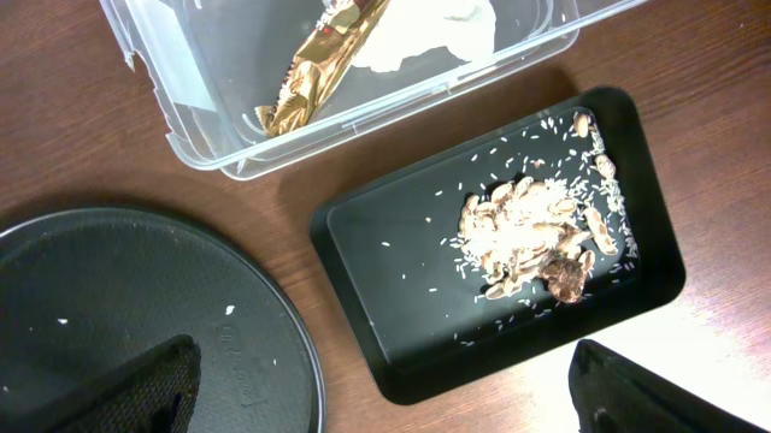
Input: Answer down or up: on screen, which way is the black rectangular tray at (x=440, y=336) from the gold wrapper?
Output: down
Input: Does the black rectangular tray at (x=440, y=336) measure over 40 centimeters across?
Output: no
